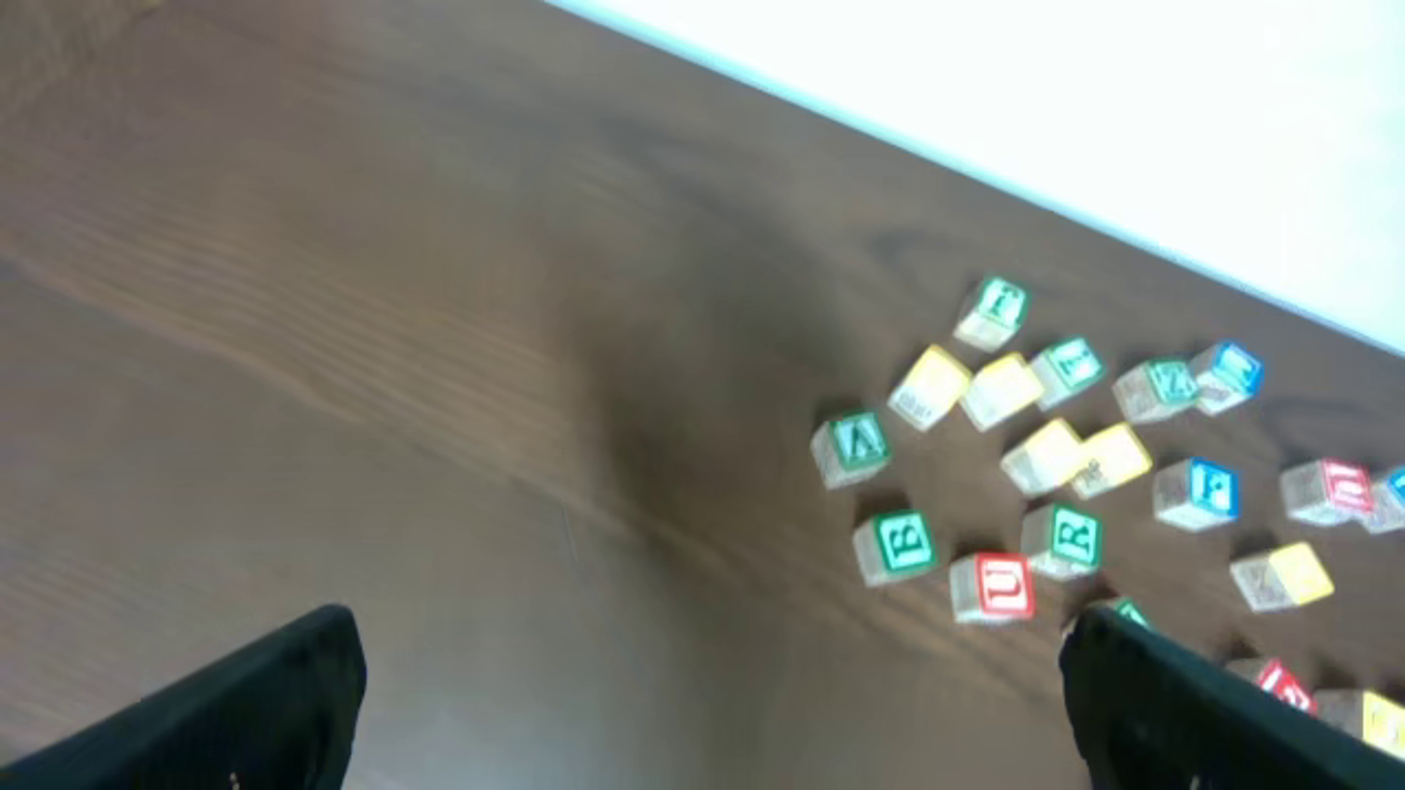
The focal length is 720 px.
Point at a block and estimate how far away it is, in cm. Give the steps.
Location: (934, 385)
Edges: (905, 420), (953, 360)
Size in the image = √((953 − 905)² + (420 − 360)²) = 77 px
Actual size ≈ 4.5 cm
Distance from the camera = focal length × actual size ÷ size in the image = 720 × 4.5 ÷ 77 = 42.1 cm
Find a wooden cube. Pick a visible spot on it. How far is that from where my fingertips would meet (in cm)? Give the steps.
Where the fingertips would meet: pixel (700, 648), depth ≈ 9.5 cm
Wooden cube: pixel (894, 549), depth ≈ 37.0 cm
Forward = object depth − fingertip depth = 37.0 − 9.5 = 27.5 cm
Right of the fingertips ≈ 9.8 cm
Down from the fingertips ≈ 4.6 cm
Total distance = √(forward² + right² + down²) = √(27.5² + 9.8² + 4.6²) = 29.6 cm
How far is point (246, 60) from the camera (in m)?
0.470
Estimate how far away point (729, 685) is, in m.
0.359
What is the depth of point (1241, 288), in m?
0.526
